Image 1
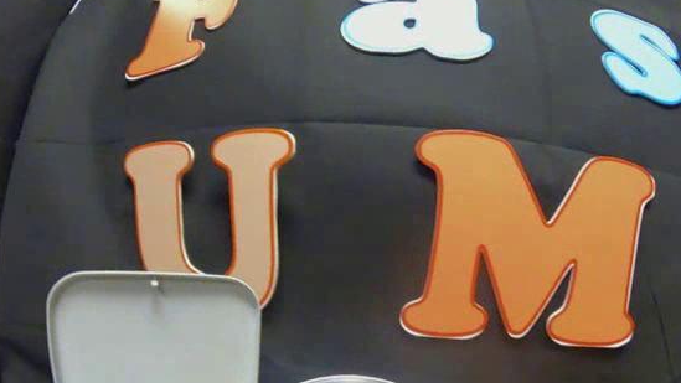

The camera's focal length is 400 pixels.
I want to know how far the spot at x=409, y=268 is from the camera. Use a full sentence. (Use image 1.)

Along the camera's viewing axis, the spot at x=409, y=268 is 577mm out.

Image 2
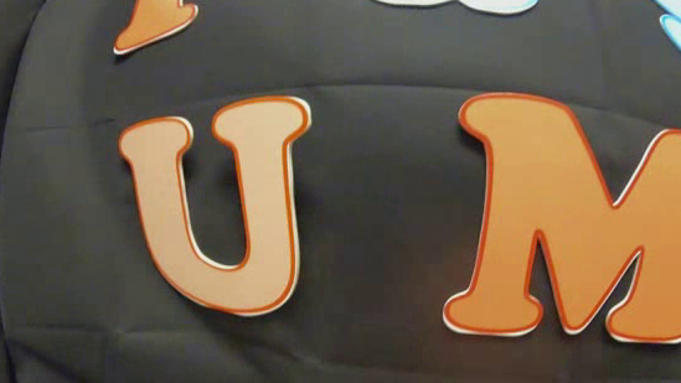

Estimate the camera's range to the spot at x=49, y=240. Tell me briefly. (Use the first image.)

The spot at x=49, y=240 sits 664mm from the camera.

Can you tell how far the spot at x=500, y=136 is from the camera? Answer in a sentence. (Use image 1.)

The distance between the camera and the spot at x=500, y=136 comes out to 590mm.

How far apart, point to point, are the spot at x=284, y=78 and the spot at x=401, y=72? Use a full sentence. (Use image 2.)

A straight line from the spot at x=284, y=78 to the spot at x=401, y=72 would be 147mm long.

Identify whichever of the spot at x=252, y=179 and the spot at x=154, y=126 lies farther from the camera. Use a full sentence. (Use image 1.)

Measured from the camera, the farther of the spot at x=252, y=179 and the spot at x=154, y=126 is the spot at x=154, y=126.

